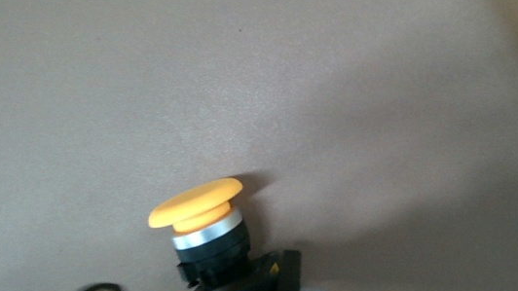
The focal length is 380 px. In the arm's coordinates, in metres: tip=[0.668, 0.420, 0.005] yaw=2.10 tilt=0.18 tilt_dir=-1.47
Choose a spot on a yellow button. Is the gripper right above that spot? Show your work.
Yellow button: at (201, 224)
Going straight down, the gripper lands at: (287, 264)
Offset right in the image ~ -0.031 m
Offset up in the image ~ 0.025 m
Image right, in the arm's axes = (cos(yaw), sin(yaw)) = (cos(2.10), sin(2.10)) = (-0.505, 0.863)
Image up, in the arm's axes = (-sin(yaw), cos(yaw)) = (-0.863, -0.505)
Move = offset right * image right + offset up * image up = -0.031 * (-0.505, 0.863) + 0.025 * (-0.863, -0.505) = (-0.006, -0.039) m
Target = tip + move = (0.668, 0.420) + (-0.006, -0.039) = (0.662, 0.381) m
Distance to move = sqrt((-0.006)**2 + (-0.039)**2) = 0.039 m
Lined up (within 0.02 m)? 0.039 >= 0.02, so no
